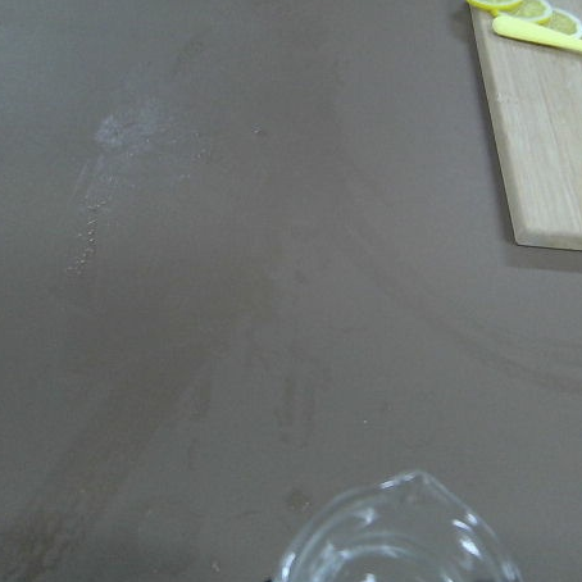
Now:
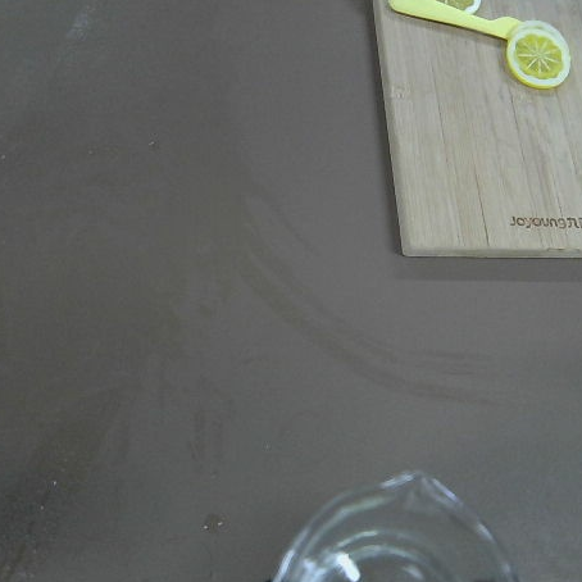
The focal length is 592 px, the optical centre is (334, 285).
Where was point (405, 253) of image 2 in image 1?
[519, 240]
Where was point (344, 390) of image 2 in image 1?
[454, 370]
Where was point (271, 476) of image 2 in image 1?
[369, 454]
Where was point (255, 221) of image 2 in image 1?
[357, 202]
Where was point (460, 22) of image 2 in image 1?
[565, 44]
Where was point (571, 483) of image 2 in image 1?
out of view
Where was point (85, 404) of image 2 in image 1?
[166, 356]
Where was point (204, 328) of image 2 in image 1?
[299, 295]
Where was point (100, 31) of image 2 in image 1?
[216, 43]
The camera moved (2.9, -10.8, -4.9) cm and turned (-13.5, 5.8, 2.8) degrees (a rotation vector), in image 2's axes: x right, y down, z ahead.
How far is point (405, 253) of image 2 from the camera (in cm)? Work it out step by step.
Match in image 1: (519, 240)
Lens distortion: small
Corrected for the turn = (519, 240) rotated by (13.5, -5.8, -2.8) degrees = (456, 90)
Parallax in y = 90 - 253 = -163 px
Pixels from centre = 90 - 285 = -195 px
Depth = (focal length · move down - pixels from centre · move ahead) / parallax = (592 · (-10.8) - (-195) · (-4.9)) / (-163) = (-6393.6 - 955.5) / (-163) = -7349.1 / (-163) = 45.1 cm
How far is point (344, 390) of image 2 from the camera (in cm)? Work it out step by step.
Match in image 1: (454, 370)
Lens distortion: small
Corrected for the turn = (454, 370) rotated by (13.5, -5.8, -2.8) degrees = (393, 225)
Parallax in y = 225 - 390 = -165 px
Pixels from centre = 225 - 285 = -60 px
Depth = (focal length · move down - pixels from centre · move ahead) / parallax = (592 · (-10.8) - (-60) · (-4.9)) / (-165) = (-6393.6 - 294) / (-165) = -6687.6 / (-165) = 40.5 cm
